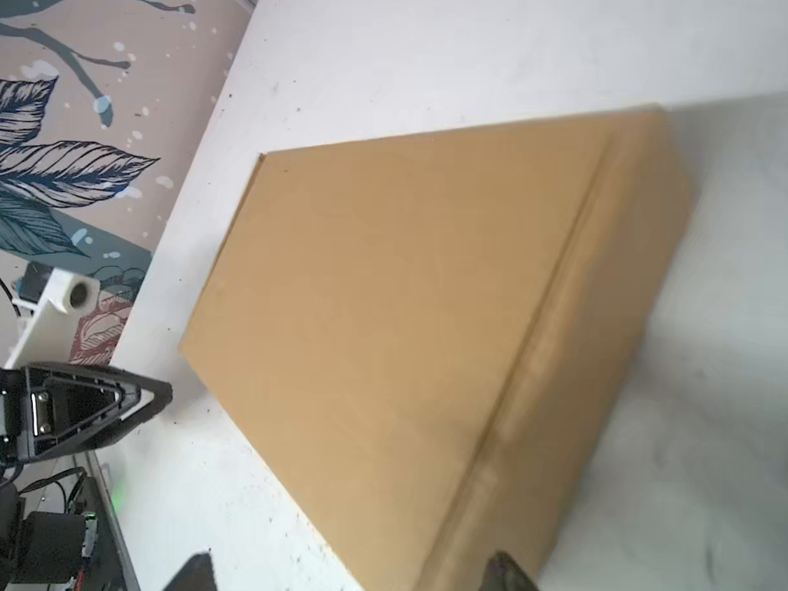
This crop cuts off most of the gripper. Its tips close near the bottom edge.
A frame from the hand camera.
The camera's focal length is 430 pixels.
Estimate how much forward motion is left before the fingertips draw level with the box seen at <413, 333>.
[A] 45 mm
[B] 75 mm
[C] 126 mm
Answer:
B
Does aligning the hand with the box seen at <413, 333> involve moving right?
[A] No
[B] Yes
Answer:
B
